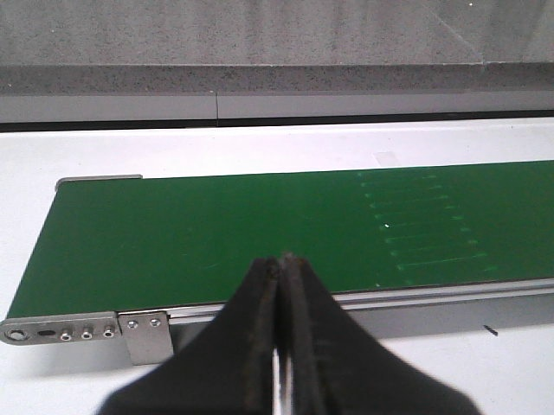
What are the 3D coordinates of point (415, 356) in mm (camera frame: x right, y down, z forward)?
(116, 142, 361)

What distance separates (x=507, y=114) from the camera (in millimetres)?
673

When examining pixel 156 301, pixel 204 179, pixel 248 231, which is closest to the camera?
pixel 156 301

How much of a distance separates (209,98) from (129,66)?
0.11 metres

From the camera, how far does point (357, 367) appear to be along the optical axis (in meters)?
0.07

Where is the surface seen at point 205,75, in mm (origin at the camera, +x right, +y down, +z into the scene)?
(-94, -147, 553)

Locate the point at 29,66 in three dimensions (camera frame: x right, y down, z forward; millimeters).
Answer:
(-301, -148, 519)

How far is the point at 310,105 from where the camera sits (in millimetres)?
614

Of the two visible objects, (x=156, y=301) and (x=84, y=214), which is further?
(x=84, y=214)

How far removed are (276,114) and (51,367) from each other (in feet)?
1.36

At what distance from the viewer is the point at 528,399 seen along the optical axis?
336 millimetres

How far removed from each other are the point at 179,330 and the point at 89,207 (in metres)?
0.14

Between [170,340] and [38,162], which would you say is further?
[38,162]

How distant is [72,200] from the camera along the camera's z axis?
38.7 cm

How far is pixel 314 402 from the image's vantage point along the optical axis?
0.06 meters

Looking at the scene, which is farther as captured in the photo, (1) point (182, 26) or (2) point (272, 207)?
(1) point (182, 26)

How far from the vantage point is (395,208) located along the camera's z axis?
1.302ft

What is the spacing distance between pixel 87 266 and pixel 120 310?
0.05 meters

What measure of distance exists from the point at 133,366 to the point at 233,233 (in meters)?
0.13

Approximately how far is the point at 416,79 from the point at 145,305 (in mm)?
471

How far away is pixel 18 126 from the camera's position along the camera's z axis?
1.900 feet

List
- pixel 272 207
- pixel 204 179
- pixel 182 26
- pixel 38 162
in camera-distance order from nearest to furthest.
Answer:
pixel 272 207
pixel 204 179
pixel 38 162
pixel 182 26

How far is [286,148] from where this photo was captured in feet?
1.91
